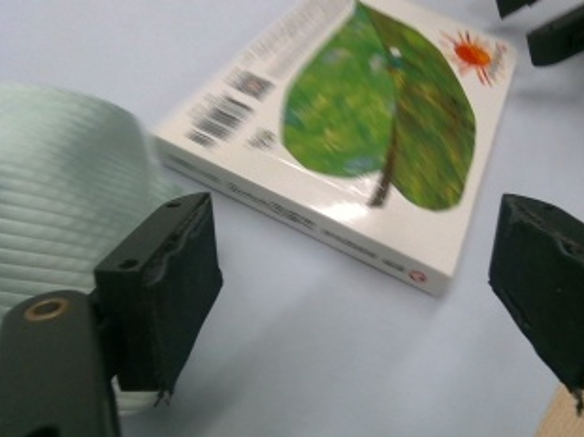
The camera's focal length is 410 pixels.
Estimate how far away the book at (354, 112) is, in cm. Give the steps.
Actual size ≈ 12.4 cm
Edge pixels: (238, 56), (481, 175)
Size in the image = √((481 - 238)² + (175 - 56)²) = 271 px
Depth = focal length × actual size / size in the image = 410 × 12.4 / 271 = 18.8 cm
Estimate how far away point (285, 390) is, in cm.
13.2
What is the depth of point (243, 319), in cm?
14.2
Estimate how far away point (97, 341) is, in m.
0.062
